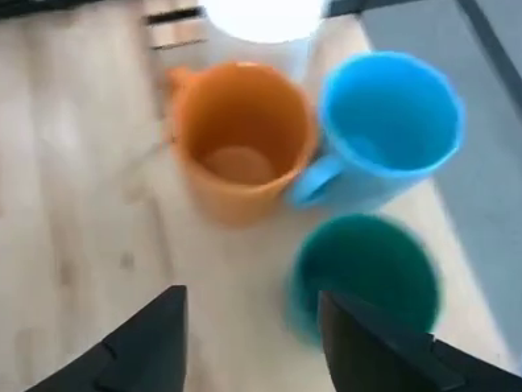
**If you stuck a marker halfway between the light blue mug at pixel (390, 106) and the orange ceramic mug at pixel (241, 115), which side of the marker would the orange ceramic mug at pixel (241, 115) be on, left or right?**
left

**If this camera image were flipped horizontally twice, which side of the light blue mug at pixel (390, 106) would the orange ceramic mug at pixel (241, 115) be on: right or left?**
left

